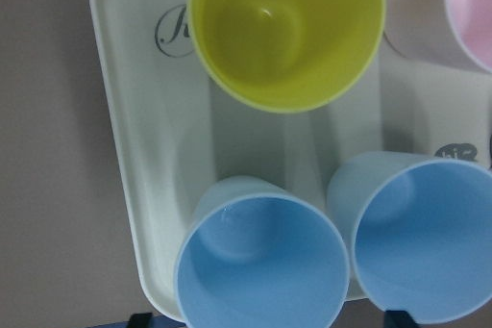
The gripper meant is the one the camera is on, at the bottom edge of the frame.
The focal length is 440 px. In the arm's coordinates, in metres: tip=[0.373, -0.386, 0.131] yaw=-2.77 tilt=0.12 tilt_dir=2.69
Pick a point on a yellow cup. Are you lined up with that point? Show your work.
Yellow cup: pixel (286, 16)
Spot straight below the gripper: (238, 224)
Error right in the picture ≈ 0.028 m
Error up in the picture ≈ 0.122 m
Picture right, in the arm's axes = (cos(yaw), sin(yaw)) = (cos(-2.77), sin(-2.77)) = (-0.932, -0.363)
Picture up, in the arm's axes = (-sin(yaw), cos(yaw)) = (0.363, -0.932)
Move = error right * picture right + error up * picture up = 0.028 * (-0.932, -0.363) + 0.122 * (0.363, -0.932) = (0.018, -0.124) m
Goal = tip + move = (0.373, -0.386) + (0.018, -0.124) = (0.391, -0.510) m
Distance to move = sqrt(0.018^2 + (-0.124)^2) = 0.125 m
Lined up (within 0.02 m)? 0.125 >= 0.02, so no
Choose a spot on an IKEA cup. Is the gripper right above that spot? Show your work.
IKEA cup: pixel (261, 279)
Spot straight below the gripper: (238, 224)
Error right in the picture ≈ 0.011 m
Error up in the picture ≈ -0.022 m
Picture right, in the arm's axes = (cos(yaw), sin(yaw)) = (cos(-2.77), sin(-2.77)) = (-0.932, -0.363)
Picture up, in the arm's axes = (-sin(yaw), cos(yaw)) = (0.363, -0.932)
Move = error right * picture right + error up * picture up = 0.011 * (-0.932, -0.363) + (-0.022) * (0.363, -0.932) = (-0.018, 0.017) m
Goal = tip + move = (0.373, -0.386) + (-0.018, 0.017) = (0.355, -0.369) m
Distance to move = sqrt((-0.018)^2 + 0.017^2) = 0.025 m
Lined up (within 0.02 m)? 0.025 >= 0.02, so no
